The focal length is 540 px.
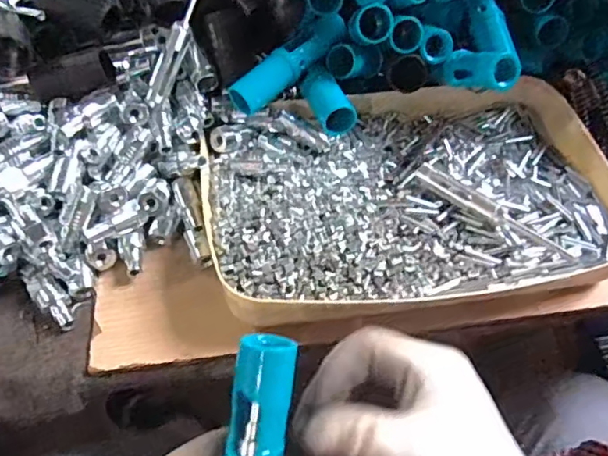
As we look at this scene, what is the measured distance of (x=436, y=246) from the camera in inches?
16.22

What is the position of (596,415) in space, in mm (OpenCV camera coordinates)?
(269, 173, 498)

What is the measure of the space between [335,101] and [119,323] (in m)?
0.246

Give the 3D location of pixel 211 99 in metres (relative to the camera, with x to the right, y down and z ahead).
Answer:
(-0.082, -0.113, 0.476)

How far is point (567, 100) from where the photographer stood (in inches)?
19.67

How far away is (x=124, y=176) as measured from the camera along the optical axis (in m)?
0.444

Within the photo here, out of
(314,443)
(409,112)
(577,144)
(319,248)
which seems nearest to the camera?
(314,443)

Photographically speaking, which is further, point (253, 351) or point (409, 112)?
point (409, 112)

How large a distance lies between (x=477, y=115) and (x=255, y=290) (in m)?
0.313

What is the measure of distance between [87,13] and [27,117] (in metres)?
0.112

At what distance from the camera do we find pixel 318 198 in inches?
17.31

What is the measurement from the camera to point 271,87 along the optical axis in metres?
0.461

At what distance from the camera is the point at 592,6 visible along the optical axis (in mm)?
492

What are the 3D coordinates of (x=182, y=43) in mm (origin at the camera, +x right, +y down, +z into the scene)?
(-105, -159, 467)

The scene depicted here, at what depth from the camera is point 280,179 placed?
45.8 centimetres

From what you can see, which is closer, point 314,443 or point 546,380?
point 314,443

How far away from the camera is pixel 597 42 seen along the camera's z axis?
49.7 centimetres

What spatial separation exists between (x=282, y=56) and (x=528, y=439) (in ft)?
1.348

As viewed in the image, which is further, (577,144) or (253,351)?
(577,144)

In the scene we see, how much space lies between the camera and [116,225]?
42.3cm

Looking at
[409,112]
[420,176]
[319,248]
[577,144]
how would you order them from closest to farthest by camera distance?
[319,248] → [420,176] → [577,144] → [409,112]

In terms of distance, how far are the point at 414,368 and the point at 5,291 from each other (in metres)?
0.330

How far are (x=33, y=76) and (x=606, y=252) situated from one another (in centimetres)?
48.2
